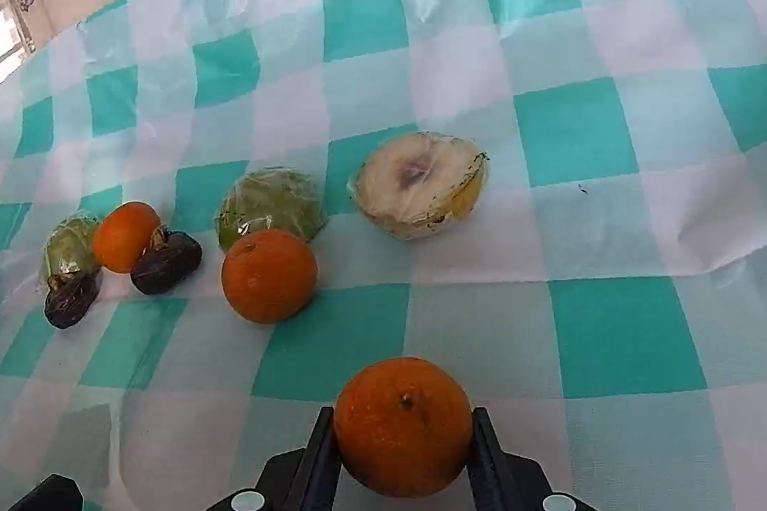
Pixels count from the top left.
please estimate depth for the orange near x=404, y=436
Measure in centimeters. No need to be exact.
About 10 centimeters.
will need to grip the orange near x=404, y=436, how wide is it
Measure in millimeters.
About 35 millimeters.
